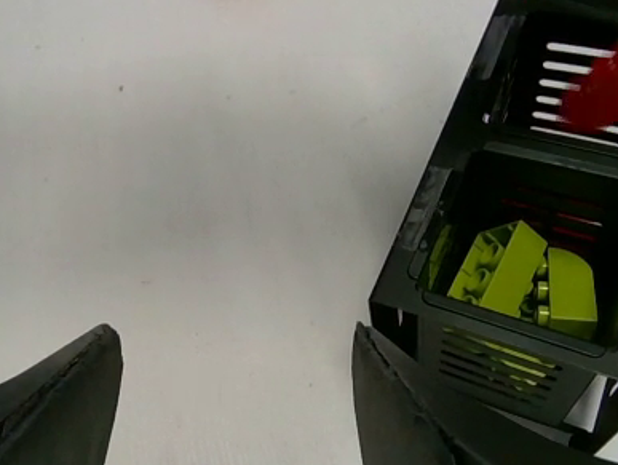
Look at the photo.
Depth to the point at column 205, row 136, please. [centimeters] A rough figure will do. about 49 cm
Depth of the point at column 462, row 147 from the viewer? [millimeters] about 290 mm
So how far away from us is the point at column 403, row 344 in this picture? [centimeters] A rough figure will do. about 31 cm
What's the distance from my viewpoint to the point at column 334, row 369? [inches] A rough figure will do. about 15 in
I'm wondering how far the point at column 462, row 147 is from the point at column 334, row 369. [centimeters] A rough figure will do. about 16 cm
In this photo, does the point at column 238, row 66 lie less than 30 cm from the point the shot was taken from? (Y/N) N
